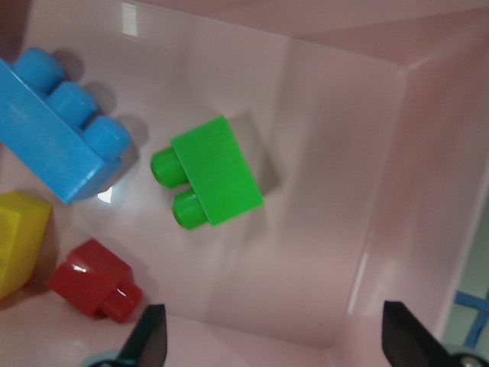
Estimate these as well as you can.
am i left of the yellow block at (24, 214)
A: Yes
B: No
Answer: B
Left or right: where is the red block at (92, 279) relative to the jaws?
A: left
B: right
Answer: A
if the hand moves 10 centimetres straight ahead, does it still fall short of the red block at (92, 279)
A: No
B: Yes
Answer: A
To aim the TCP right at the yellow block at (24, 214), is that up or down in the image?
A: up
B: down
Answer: A
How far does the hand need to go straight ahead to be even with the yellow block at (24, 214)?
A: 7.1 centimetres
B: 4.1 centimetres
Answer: A
